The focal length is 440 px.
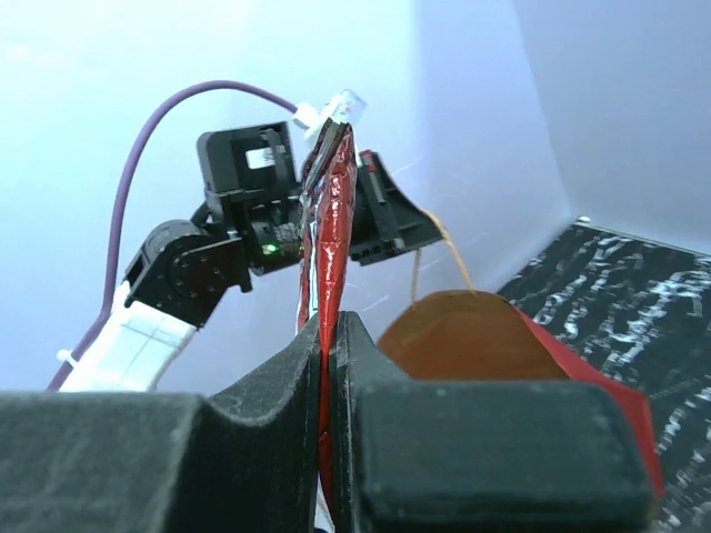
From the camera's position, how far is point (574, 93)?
0.742 meters

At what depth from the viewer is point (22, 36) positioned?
0.468 meters

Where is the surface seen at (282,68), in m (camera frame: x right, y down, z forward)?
(-0.101, -0.278, 0.598)

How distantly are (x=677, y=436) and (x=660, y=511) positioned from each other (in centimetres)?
65.0

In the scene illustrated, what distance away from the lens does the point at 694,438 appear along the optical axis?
523mm

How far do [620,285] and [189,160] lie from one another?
71.5 cm

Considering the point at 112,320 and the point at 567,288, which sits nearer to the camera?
the point at 112,320

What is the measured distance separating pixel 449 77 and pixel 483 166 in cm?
17.4

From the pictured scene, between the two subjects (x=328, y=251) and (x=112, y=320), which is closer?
(x=328, y=251)

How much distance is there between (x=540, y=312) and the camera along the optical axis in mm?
781

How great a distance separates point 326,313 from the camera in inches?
5.00

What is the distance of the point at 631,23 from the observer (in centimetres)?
60.4

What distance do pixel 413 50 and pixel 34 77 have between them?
0.503 meters

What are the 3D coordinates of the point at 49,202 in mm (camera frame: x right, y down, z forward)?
(-377, -84, 531)

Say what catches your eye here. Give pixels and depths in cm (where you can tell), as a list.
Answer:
- bag (489,334): 51.7 cm
- packet (334,222)

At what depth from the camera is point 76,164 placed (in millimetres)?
529

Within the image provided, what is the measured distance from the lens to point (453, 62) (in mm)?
710

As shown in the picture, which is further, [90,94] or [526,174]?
[526,174]
